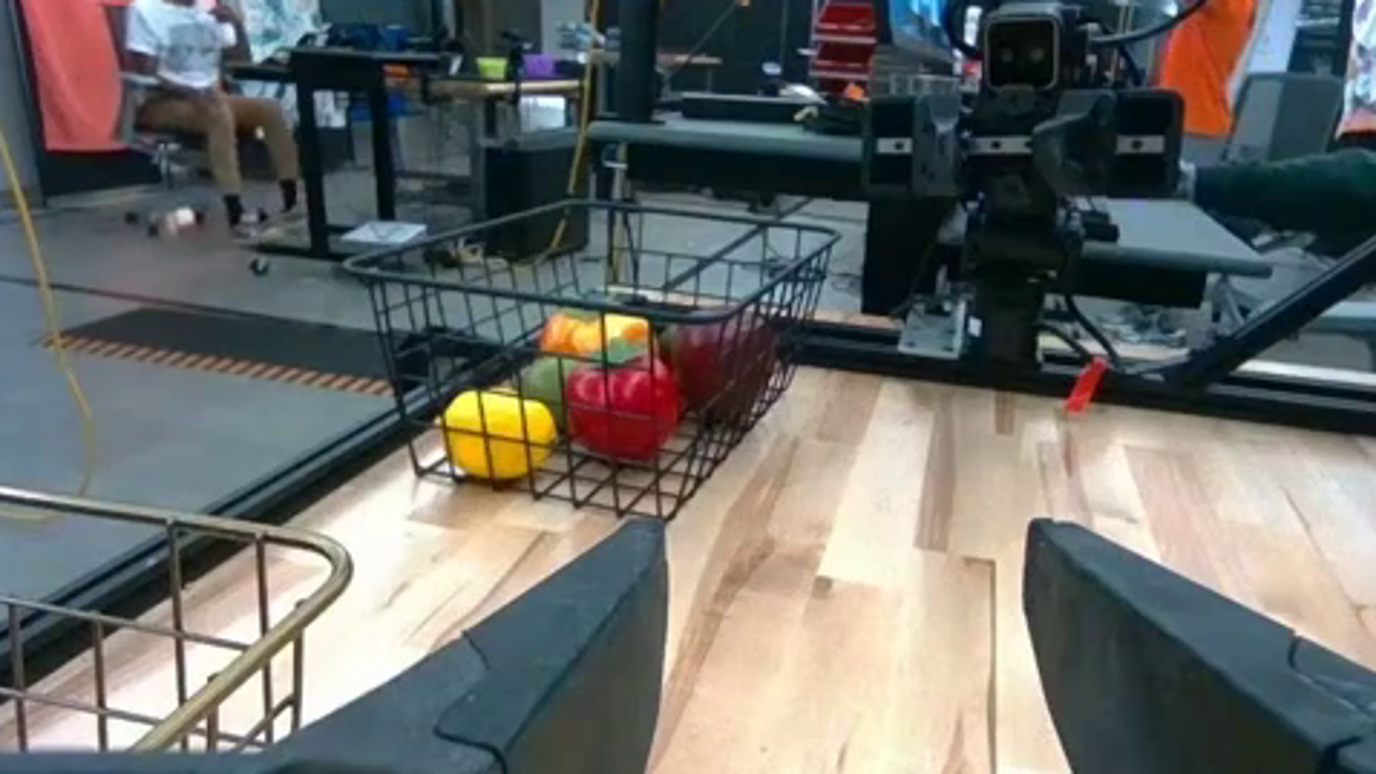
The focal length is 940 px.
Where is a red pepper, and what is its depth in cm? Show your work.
Pixel: (620, 395)
Opposite edges: (568, 402), (680, 402)
Apparent size = 680 - 568 = 112 px
True size ~ 6.6 cm
Depth = focal length * true size / apparent size = 940 * 6.6 / 112 = 55.4 cm
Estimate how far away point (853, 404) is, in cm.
69.3
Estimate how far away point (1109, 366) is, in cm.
74.0
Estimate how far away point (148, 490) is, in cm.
233.6
